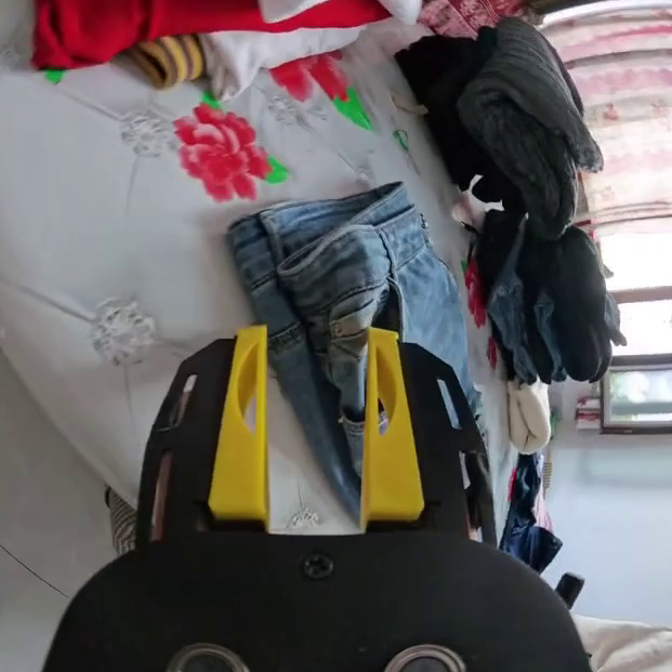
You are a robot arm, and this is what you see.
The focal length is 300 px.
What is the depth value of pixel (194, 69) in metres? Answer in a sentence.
The distance from the camera to pixel (194, 69) is 0.155 m.
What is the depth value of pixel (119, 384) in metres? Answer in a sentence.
The distance from the camera to pixel (119, 384) is 0.139 m.
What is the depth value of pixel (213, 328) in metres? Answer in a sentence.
The distance from the camera to pixel (213, 328) is 0.182 m.
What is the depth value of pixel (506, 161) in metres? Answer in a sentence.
The distance from the camera to pixel (506, 161) is 0.436 m.
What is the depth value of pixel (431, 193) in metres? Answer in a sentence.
The distance from the camera to pixel (431, 193) is 0.470 m.
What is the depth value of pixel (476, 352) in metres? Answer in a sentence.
The distance from the camera to pixel (476, 352) is 0.591 m.
